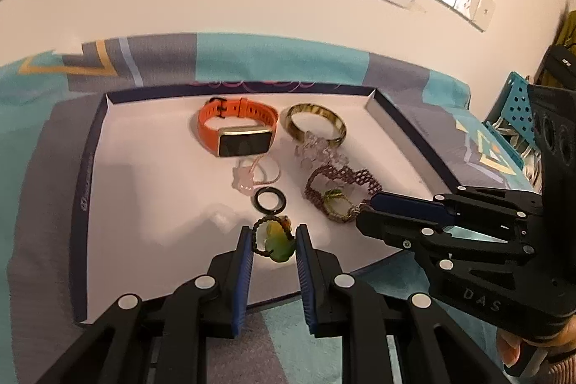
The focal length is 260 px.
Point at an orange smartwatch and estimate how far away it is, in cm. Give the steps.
Position in the image: (245, 139)
Opposite edges: (197, 126), (275, 128)
Size in the image = √((275 − 197)² + (128 − 126)²) = 78 px
Actual size ≈ 6.1 cm
Depth = focal length × actual size / size in the image = 260 × 6.1 / 78 = 20.3 cm
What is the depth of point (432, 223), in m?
0.123
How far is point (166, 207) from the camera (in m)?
0.156
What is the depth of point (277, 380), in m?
0.100
